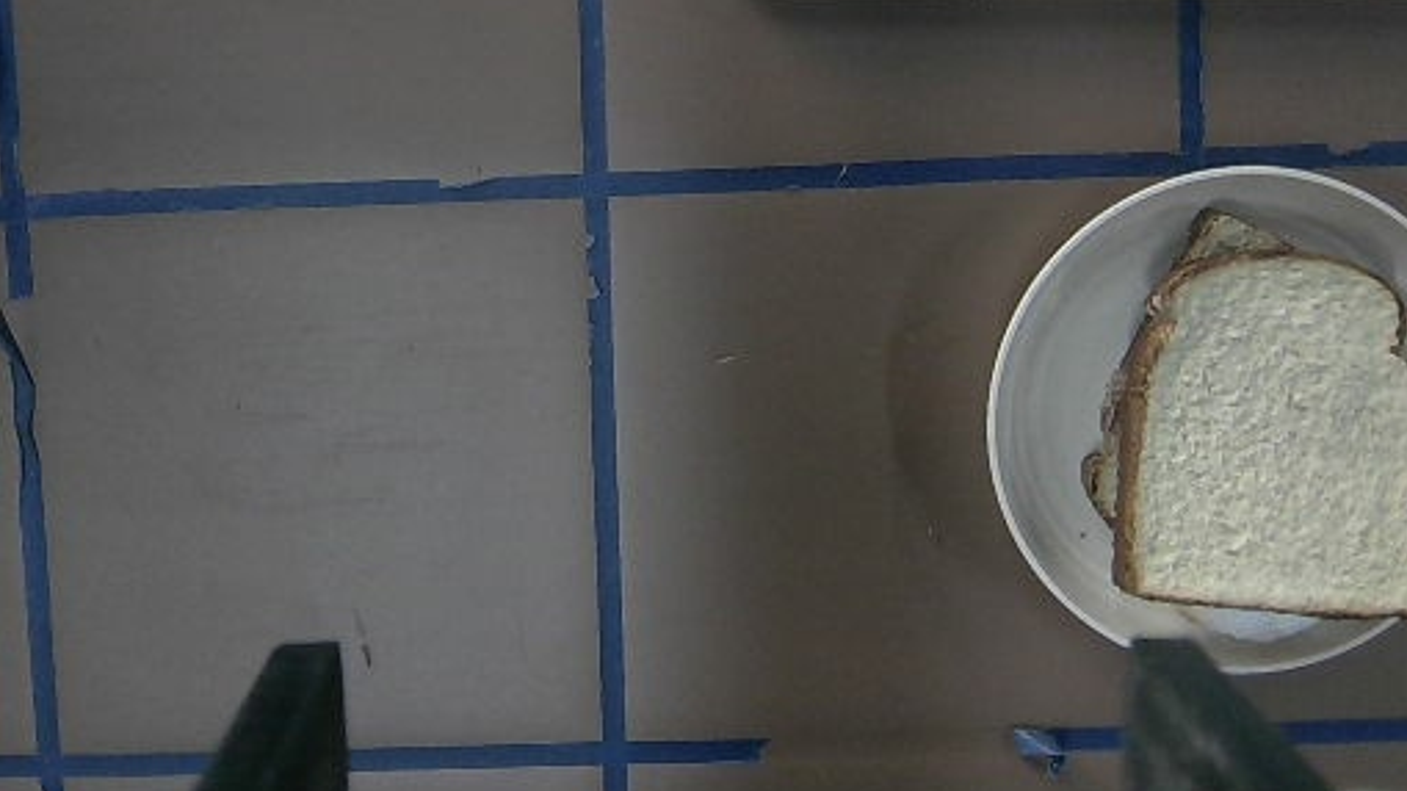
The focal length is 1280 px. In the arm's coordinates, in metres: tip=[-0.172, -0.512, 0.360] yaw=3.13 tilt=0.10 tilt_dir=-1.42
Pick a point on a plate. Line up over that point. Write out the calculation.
Plate: at (1073, 322)
Where the gripper would land: (676, 342)
Error right in the picture ≈ 0.159 m
Error up in the picture ≈ 0.007 m
Picture right, in the arm's axes = (cos(yaw), sin(yaw)) = (cos(3.13), sin(3.13)) = (-1.000, 0.012)
Picture up, in the arm's axes = (-sin(yaw), cos(yaw)) = (-0.012, -1.000)
Move = error right * picture right + error up * picture up = 0.159 * (-1.000, 0.012) + 0.007 * (-0.012, -1.000) = (-0.159, -0.005) m
New position = tip + move = (-0.172, -0.512) + (-0.159, -0.005) = (-0.331, -0.517) m
Length of the move = sqrt((-0.159)^2 + (-0.005)^2) = 0.159 m
Already lined up (within 0.02 m)? 0.159 >= 0.02, so no
